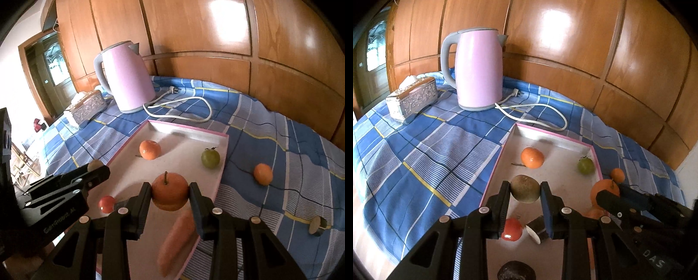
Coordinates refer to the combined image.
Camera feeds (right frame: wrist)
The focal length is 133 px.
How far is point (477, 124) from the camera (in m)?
0.308
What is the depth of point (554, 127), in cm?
34.3
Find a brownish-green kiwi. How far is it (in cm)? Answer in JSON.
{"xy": [524, 188], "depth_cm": 11.0}
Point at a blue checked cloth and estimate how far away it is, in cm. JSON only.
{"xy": [428, 150], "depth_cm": 22.6}
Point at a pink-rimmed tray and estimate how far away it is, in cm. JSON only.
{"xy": [565, 158], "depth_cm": 27.4}
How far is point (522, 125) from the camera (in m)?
0.283
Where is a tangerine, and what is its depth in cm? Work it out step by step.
Position in the image: (532, 156)
Endpoints: (520, 154), (543, 162)
Apparent size = sqrt((543 - 520)^2 + (162 - 154)^2) = 24 px
Real size: about 4.1 cm
Depth = focal length * real size / apparent size = 133 * 4.1 / 24 = 22.7 cm
